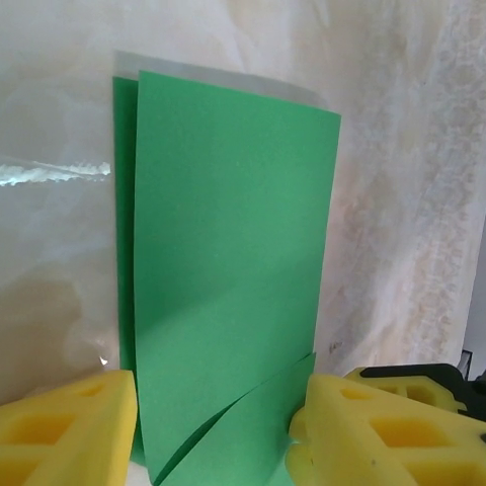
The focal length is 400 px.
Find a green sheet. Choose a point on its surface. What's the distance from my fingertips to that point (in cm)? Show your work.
Where the fingertips would meet: pixel (221, 391), depth ≈ 9.4 cm
Green sheet: pixel (235, 166), depth ≈ 11.3 cm
Ahead = object depth - fingertip depth = 11.3 - 9.4 = 1.9 cm
Right of the fingertips ≈ 0.4 cm
Down from the fingertips ≈ -5.7 cm
Distance = sqrt(ahead^2 + right^2 + down^2) = sqrt(1.9^2 + 0.4^2 + (-5.7)^2) = 6.0 cm
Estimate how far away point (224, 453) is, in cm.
12.9
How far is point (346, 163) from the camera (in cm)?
17.2
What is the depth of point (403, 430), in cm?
7.2
